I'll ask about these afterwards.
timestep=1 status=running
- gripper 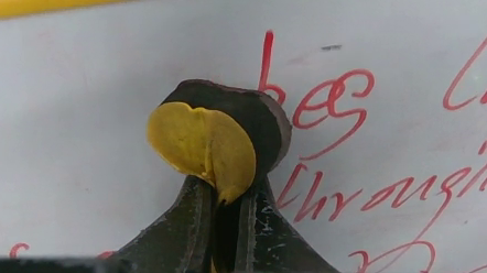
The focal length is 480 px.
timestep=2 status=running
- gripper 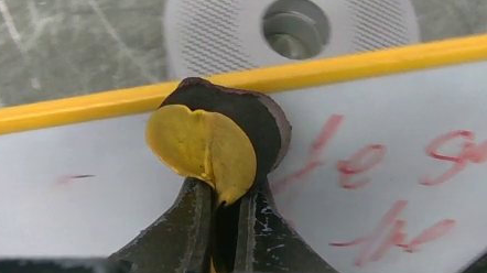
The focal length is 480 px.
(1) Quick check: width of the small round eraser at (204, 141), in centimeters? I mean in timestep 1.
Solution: 3.2 cm.
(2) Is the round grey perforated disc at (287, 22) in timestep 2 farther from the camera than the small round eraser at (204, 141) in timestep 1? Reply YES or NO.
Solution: YES.
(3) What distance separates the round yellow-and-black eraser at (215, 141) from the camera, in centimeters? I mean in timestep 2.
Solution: 11.7 cm.
